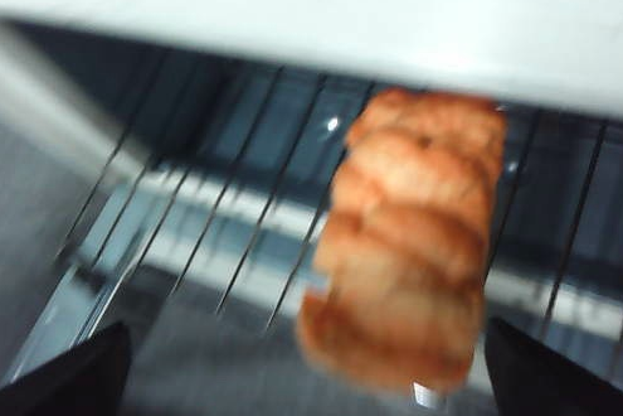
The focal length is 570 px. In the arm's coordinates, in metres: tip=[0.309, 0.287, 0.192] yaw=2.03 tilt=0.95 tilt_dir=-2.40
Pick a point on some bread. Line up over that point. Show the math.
Bread: at (402, 248)
Spot straight below the gripper: (366, 384)
Gap right in the picture ~ 0.015 m
Gap up in the picture ~ 0.036 m
Picture right, in the arm's axes = (cos(yaw), sin(yaw)) = (cos(2.03), sin(2.03)) = (-0.443, 0.896)
Picture up, in the arm's axes = (-sin(yaw), cos(yaw)) = (-0.896, -0.443)
Move = gap right * picture right + gap up * picture up = 0.015 * (-0.443, 0.896) + 0.036 * (-0.896, -0.443) = (-0.039, -0.003) m
New position = tip + move = (0.309, 0.287) + (-0.039, -0.003) = (0.270, 0.284) m
Length of the move = sqrt((-0.039)**2 + (-0.003)**2) = 0.039 m
Lined up before the move (within 0.02 m)? 0.039 >= 0.02, so no
